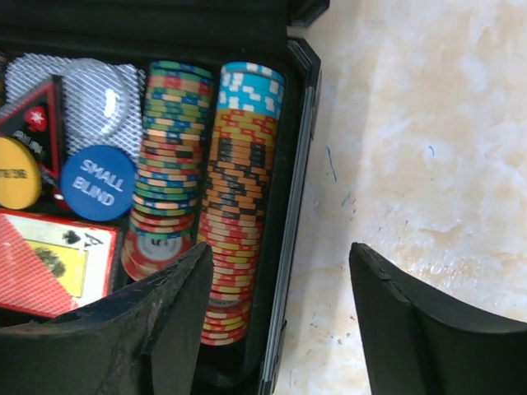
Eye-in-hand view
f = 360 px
fingertip-to-yellow button @ column 7, row 164 lateral offset (meters): left 0.179
distance, fingertips to the case @ column 206, row 33 (meters): 0.130
sideways offset of the blue button @ column 96, row 178 from fingertips (meters): left 0.120
camera range to the blue button @ column 96, row 178 (meters): 0.225
